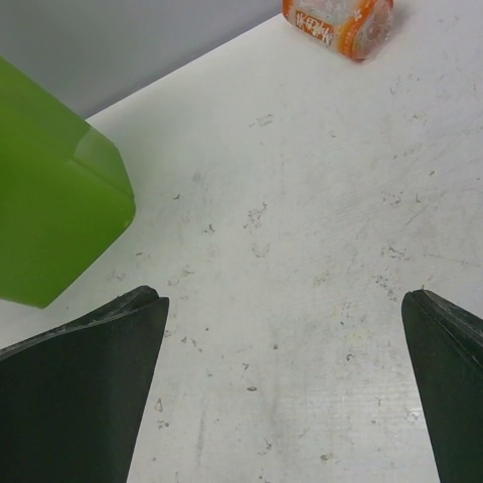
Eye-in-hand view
Would you say the bottle at (348,24) is left or right of the gripper? Tell me briefly.
Answer:
My answer: right.
